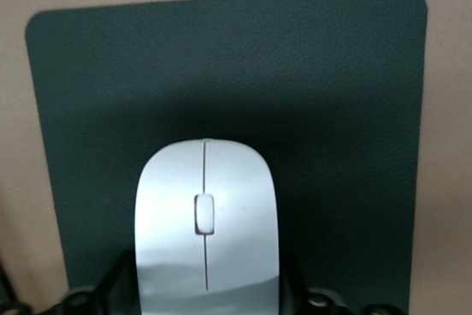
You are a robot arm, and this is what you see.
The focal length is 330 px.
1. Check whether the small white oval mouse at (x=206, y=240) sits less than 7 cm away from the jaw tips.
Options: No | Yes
Yes
